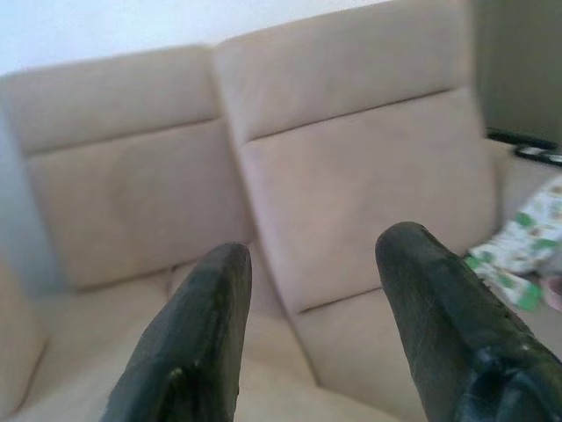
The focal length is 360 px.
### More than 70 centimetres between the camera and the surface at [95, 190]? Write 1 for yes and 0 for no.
1

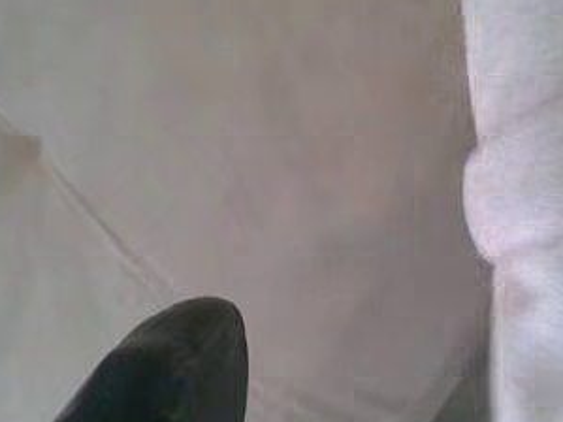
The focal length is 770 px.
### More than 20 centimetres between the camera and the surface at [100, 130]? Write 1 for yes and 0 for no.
1

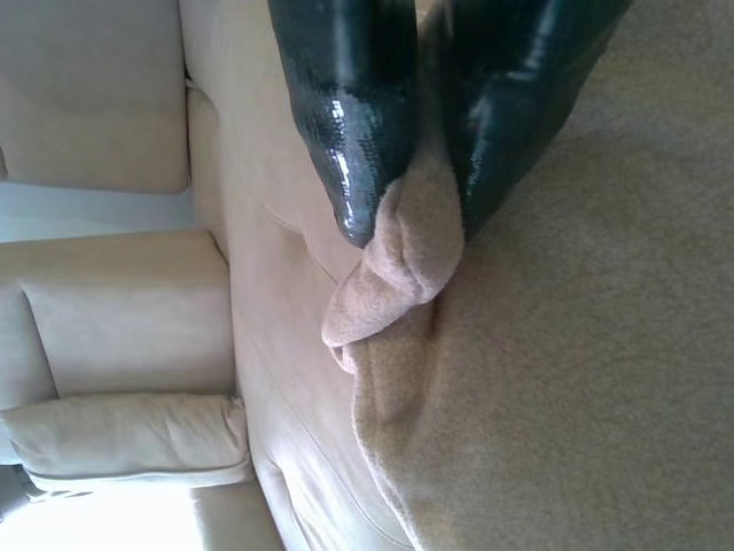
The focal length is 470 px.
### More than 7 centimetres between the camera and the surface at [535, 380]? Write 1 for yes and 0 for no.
1

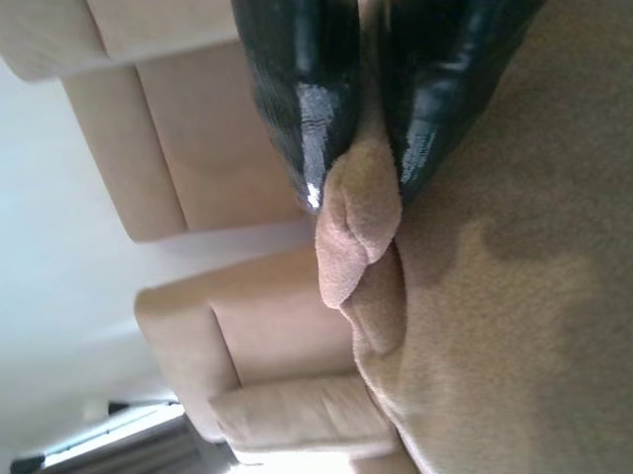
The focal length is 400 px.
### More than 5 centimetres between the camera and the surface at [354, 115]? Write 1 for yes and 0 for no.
1

